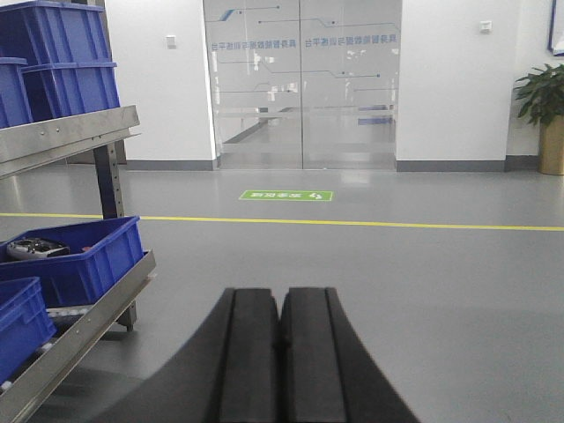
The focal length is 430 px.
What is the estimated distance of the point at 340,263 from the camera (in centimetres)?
225.8

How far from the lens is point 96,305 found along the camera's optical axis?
1.32 meters

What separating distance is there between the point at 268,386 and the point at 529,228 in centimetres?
293.4

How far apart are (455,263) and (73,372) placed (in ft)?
5.71

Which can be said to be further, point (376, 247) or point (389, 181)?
point (389, 181)

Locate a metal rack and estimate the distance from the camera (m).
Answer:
(71,142), 1.218 m

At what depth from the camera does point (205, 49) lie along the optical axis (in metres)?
4.10

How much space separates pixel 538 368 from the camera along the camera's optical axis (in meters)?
1.44

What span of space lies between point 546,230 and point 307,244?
4.523ft

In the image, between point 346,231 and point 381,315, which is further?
point 346,231

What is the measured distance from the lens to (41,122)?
42.92 inches

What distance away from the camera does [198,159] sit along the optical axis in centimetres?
432.0

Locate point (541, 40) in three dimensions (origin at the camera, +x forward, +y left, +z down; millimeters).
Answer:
(3698, -2260, -1272)

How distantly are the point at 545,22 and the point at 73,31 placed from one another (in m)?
3.81

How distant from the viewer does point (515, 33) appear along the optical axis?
362.2cm

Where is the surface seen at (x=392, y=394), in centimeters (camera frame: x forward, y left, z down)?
(8.2, -2.3, 3.7)

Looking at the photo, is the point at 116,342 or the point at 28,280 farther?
the point at 116,342

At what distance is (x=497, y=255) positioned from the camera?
227.2 cm
